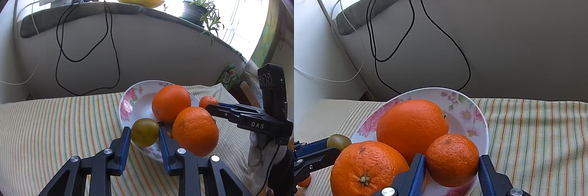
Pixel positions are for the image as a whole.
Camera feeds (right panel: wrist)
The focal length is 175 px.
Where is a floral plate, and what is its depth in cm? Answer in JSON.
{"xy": [479, 117], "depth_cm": 17.7}
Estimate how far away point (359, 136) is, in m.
0.22
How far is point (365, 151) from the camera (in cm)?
12.1
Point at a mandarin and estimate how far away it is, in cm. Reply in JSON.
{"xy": [452, 160], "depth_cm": 10.5}
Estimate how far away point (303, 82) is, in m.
0.39
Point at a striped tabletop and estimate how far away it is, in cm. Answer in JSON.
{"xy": [576, 151], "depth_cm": 14.2}
